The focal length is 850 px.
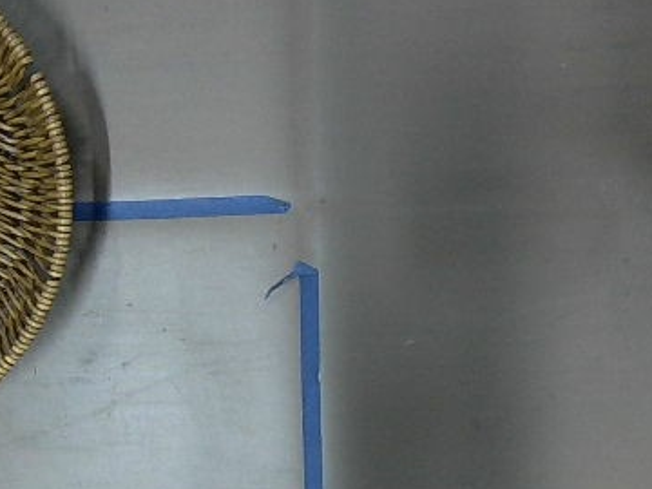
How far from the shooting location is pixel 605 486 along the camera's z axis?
442 millimetres

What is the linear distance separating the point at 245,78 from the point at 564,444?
0.247 m

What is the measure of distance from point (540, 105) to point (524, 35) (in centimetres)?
3.4

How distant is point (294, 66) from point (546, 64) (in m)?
0.121

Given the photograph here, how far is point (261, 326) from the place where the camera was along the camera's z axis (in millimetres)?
435

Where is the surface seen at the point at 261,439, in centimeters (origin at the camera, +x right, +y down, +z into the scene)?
(-3.4, 10.3, 43.9)

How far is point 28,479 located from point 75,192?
157 mm

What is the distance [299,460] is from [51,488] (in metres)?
0.136

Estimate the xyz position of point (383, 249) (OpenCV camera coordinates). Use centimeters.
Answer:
(2.9, 0.3, 43.1)

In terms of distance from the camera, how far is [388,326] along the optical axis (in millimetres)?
435

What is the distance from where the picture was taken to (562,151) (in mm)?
426

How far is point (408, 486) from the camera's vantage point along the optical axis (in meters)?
0.442

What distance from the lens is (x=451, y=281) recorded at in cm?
43.3

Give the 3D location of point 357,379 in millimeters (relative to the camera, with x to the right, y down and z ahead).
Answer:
(16, 70, 437)

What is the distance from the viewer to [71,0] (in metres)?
0.419

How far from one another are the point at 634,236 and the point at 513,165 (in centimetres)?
7.0

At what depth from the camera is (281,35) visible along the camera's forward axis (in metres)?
0.421

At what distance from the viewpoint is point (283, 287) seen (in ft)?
1.420
